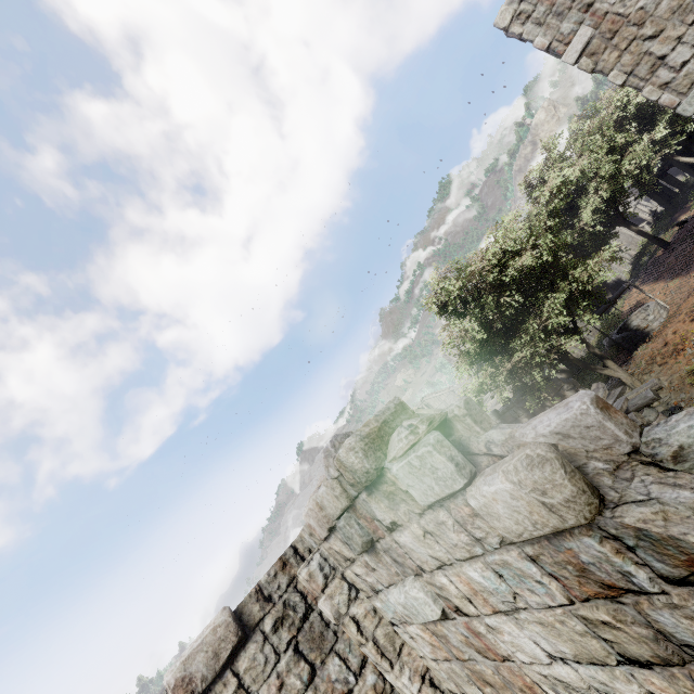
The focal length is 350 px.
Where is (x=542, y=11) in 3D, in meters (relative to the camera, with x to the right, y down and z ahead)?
(4.91, -8.42, 8.70)

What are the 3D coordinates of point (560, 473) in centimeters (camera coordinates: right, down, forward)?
(108, 64, 176)

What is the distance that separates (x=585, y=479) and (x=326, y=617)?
4.01 metres

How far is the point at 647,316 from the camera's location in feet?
46.9

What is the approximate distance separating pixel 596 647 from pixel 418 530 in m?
1.25

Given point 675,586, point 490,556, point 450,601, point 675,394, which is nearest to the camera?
point 675,586

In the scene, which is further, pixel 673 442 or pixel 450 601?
pixel 450 601

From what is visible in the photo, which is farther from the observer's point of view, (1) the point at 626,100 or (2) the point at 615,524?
(1) the point at 626,100

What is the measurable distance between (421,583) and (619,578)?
1879 millimetres

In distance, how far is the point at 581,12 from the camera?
8.28 meters

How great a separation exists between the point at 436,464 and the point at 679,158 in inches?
1267

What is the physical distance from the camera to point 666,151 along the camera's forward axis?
69.8 feet

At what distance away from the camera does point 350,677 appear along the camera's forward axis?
4047 millimetres

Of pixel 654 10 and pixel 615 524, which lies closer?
pixel 615 524

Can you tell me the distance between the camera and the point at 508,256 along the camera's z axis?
10992 millimetres

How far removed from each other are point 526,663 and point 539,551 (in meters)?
1.41

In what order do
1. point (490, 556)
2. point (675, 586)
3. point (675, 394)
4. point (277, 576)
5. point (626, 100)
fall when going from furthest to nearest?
point (626, 100) → point (675, 394) → point (277, 576) → point (490, 556) → point (675, 586)

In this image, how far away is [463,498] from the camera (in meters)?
2.33

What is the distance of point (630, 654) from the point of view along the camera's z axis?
2000mm

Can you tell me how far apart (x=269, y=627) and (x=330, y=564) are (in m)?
0.95

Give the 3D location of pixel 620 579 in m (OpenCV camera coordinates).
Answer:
(1.43, 1.22, 1.81)

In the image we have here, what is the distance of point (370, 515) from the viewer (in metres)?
3.33

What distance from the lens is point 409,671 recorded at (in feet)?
13.0
